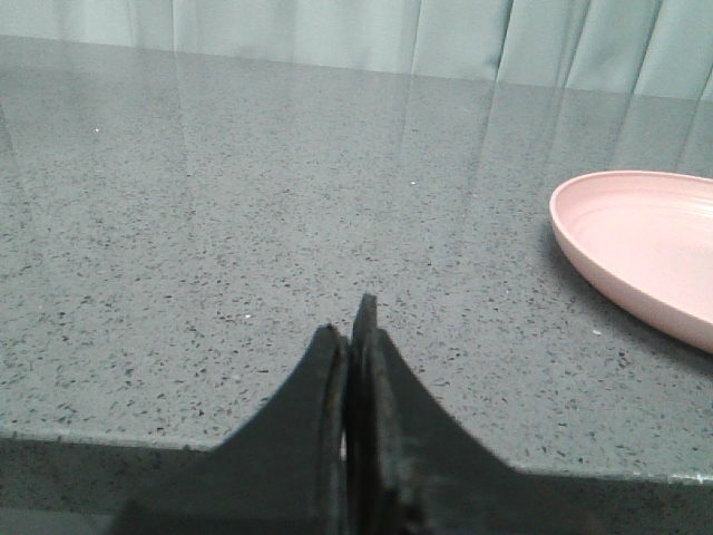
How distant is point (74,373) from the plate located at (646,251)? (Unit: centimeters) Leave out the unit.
30.1
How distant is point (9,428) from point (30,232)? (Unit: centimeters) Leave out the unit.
14.1
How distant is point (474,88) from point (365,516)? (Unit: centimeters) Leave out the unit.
67.4
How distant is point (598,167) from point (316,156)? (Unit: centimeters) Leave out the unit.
23.6
